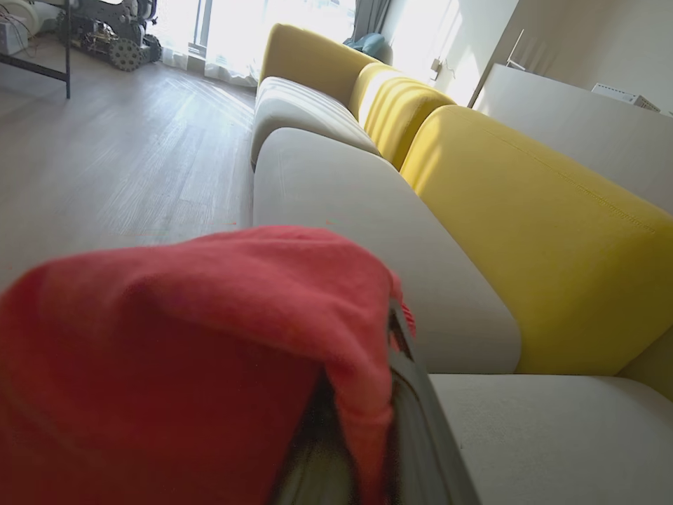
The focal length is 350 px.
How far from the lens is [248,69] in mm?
3509

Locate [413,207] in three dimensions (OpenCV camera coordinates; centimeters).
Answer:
(24.6, -14.1, 110.4)

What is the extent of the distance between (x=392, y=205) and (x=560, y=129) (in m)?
0.741

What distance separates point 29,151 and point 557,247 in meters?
1.789

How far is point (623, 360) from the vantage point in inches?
28.50

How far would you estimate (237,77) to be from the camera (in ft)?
11.355

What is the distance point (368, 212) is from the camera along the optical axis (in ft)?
3.110

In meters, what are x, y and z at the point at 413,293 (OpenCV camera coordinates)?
(0.155, 0.084, 0.693)

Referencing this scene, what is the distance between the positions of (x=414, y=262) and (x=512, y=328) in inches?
10.18

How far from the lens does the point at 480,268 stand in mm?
941

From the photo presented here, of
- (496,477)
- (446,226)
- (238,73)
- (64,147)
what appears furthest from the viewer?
(238,73)

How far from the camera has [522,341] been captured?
757 millimetres

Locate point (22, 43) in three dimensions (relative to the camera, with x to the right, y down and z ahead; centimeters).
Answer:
(-194.4, -129.7, 226.6)

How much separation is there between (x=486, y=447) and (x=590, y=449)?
0.203 m

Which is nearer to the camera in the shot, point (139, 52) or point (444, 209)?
point (444, 209)

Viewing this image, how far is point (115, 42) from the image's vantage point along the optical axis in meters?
2.599

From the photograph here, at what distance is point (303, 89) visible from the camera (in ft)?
7.220

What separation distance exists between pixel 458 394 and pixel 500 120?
4.737ft

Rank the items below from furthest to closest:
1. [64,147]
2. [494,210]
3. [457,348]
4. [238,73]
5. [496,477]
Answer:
[238,73], [64,147], [494,210], [457,348], [496,477]

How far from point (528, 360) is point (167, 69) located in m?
3.566

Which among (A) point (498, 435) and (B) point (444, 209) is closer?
(A) point (498, 435)

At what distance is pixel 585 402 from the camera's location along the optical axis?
0.580 m
